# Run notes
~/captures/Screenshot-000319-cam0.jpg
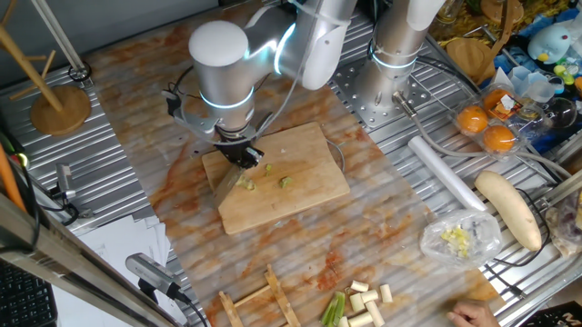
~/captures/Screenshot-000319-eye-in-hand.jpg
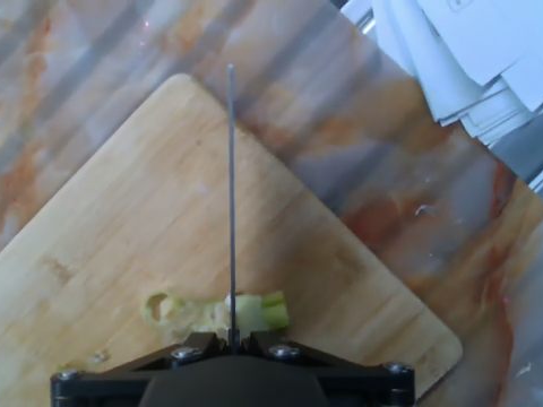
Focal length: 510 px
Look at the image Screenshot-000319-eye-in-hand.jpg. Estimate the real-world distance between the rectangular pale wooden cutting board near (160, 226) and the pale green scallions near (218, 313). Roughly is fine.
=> About 6 cm apart.
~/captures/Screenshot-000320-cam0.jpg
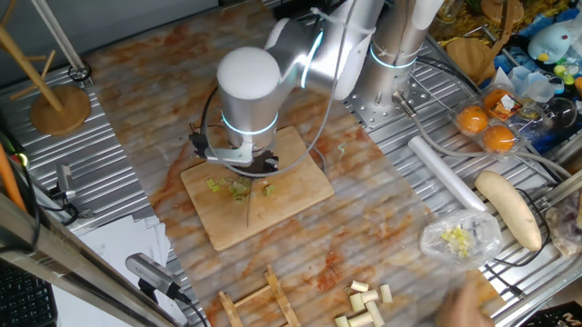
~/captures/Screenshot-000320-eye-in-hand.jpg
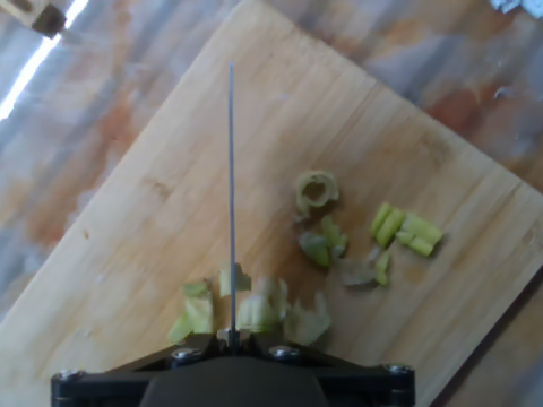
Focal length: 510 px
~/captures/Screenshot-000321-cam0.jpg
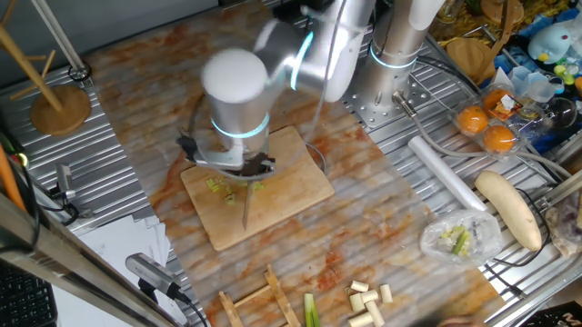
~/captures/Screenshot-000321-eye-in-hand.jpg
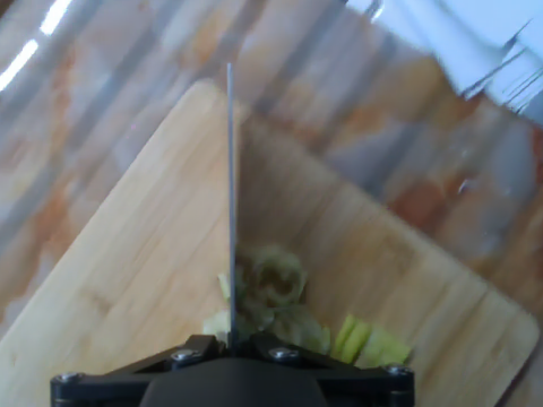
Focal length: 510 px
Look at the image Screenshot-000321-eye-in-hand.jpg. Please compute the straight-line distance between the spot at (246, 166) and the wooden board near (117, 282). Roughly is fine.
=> 9 cm
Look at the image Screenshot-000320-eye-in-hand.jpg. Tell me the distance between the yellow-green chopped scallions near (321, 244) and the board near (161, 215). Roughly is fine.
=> About 10 cm apart.
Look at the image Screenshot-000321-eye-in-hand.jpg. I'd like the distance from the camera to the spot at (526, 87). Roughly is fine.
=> It's 30 cm away.
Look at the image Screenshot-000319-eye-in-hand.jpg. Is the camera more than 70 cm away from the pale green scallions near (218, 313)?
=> no
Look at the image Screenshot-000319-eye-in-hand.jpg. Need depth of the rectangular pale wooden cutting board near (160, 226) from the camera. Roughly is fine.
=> Estimated at 29 cm.
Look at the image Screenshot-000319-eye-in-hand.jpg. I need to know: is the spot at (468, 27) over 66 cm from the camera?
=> no
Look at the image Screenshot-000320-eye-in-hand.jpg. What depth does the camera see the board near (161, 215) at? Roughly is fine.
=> Roughly 31 cm.
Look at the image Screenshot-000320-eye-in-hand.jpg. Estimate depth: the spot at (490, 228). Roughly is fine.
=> It's roughly 30 cm from the lens.
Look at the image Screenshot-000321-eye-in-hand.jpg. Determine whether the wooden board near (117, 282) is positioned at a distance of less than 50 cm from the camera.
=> yes
